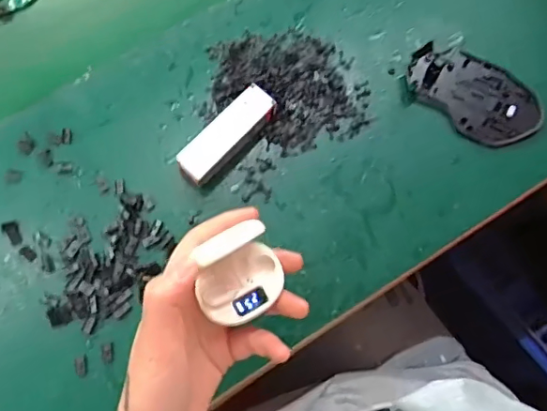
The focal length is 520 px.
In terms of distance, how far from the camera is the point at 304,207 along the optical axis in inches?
17.67

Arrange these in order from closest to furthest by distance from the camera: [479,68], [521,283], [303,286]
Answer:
[303,286] < [479,68] < [521,283]

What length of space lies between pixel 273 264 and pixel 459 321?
587mm

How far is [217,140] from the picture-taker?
42.3 centimetres

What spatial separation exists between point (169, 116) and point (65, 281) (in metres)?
0.166

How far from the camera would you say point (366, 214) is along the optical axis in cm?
45.2

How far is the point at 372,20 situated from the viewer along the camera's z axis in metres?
0.501

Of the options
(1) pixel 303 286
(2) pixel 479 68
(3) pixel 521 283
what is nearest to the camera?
(1) pixel 303 286

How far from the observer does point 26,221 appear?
1.399 ft

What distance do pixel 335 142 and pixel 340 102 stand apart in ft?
0.122

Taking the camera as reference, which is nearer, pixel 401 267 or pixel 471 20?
pixel 401 267

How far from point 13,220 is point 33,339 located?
9.9cm

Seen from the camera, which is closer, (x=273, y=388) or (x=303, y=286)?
(x=303, y=286)

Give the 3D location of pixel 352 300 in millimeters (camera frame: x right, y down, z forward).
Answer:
(59, 71, 429)

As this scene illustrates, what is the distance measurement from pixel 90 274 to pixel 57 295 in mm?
30

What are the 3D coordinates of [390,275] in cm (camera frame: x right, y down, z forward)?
(9.2, 5.3, 44.4)

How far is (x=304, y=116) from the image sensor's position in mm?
462

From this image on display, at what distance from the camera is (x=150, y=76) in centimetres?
46.9

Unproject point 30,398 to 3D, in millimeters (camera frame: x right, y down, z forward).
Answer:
(-187, 146, 404)

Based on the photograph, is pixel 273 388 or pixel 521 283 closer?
pixel 273 388

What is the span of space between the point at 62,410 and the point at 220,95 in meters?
0.285

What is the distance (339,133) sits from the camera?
1.531ft

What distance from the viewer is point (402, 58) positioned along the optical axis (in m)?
0.484
